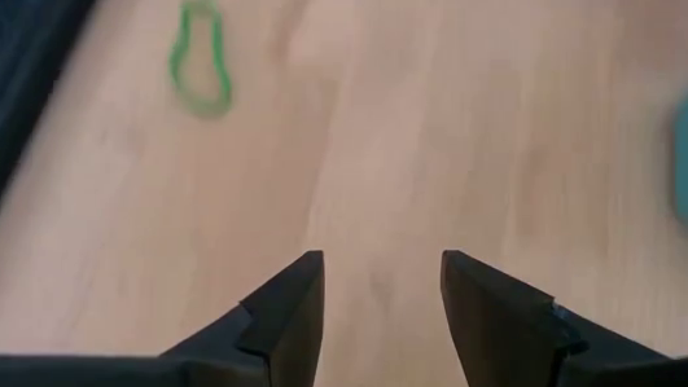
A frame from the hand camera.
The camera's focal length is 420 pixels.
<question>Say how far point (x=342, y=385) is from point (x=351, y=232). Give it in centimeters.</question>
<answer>6.8</answer>
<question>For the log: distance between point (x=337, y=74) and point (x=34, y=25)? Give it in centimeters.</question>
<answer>16.9</answer>
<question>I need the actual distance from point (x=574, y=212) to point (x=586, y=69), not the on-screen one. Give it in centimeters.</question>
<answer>8.3</answer>
